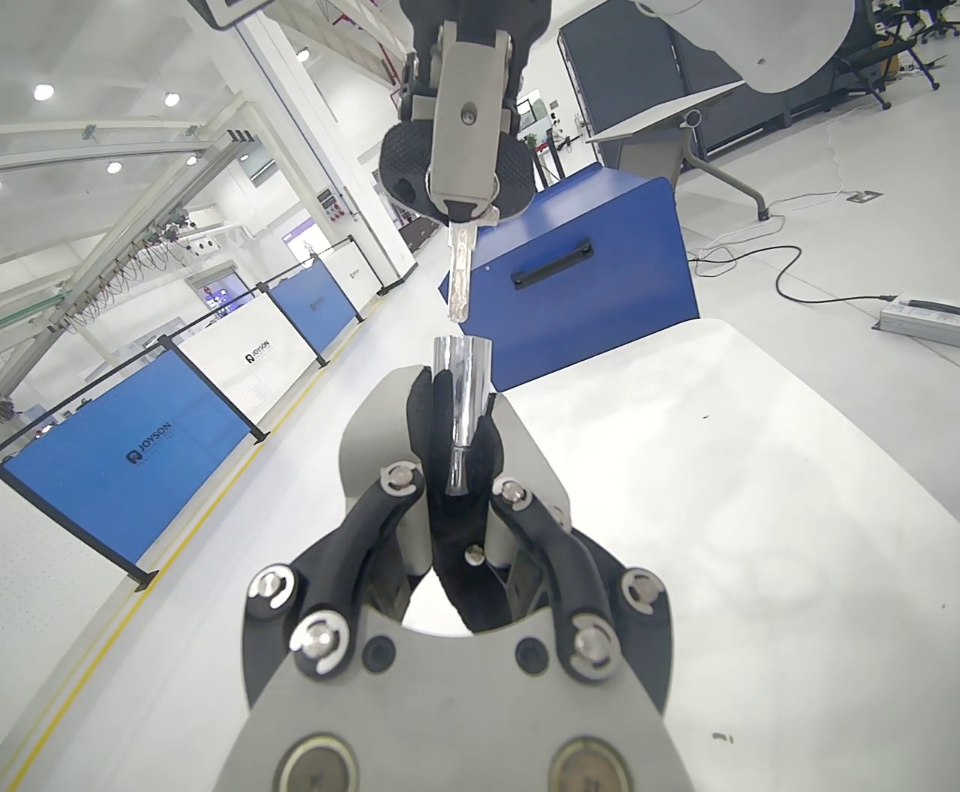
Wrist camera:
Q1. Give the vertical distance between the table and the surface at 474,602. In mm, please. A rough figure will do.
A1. It's 240 mm up.

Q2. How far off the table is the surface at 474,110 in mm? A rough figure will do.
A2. Its height is 355 mm.

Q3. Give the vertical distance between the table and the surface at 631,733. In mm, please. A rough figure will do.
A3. Its height is 264 mm.

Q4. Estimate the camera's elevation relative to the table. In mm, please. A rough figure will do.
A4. The camera is at 334 mm.

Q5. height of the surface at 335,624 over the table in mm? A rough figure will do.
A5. Its height is 290 mm.

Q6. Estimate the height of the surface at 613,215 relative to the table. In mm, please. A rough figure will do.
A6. Its height is 195 mm.

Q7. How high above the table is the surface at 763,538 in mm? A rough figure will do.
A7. It's 0 mm up.

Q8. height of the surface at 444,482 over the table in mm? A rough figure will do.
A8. Its height is 272 mm.

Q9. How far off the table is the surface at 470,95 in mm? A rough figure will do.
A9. Its height is 359 mm.

